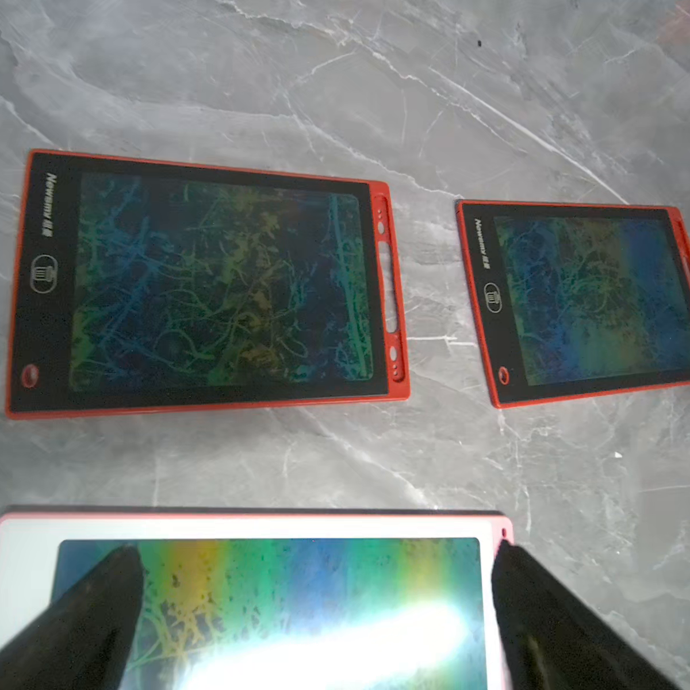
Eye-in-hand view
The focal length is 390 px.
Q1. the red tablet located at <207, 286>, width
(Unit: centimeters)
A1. Best guess: 14.2 cm.

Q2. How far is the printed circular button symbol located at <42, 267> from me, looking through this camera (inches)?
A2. Around 8.3 in.

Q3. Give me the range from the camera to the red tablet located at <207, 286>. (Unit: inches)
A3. I'd say 9.1 in.

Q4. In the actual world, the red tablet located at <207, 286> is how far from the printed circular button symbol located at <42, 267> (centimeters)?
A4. It comes to 8.7 cm.

